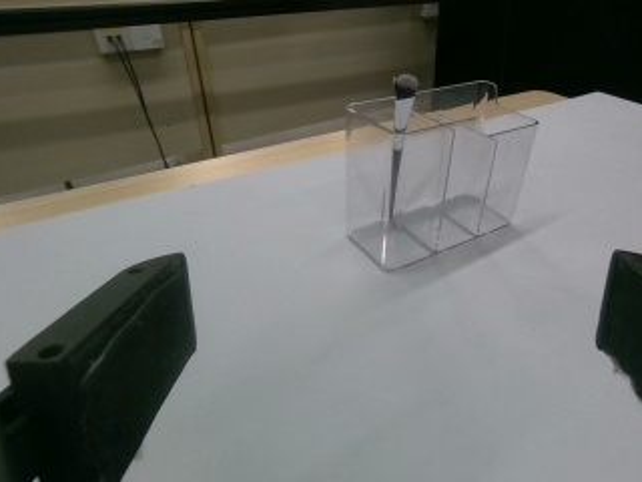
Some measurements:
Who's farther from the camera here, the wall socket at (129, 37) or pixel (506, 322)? The farther one is the wall socket at (129, 37).
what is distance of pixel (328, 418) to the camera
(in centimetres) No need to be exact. Depth: 21 centimetres.
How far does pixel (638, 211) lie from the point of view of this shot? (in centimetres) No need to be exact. Close to 35 centimetres.
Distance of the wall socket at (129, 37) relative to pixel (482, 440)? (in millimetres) That's roughly 1370 millimetres.
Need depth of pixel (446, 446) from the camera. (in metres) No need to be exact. That's 0.20 metres.
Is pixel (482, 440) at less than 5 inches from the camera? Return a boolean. false
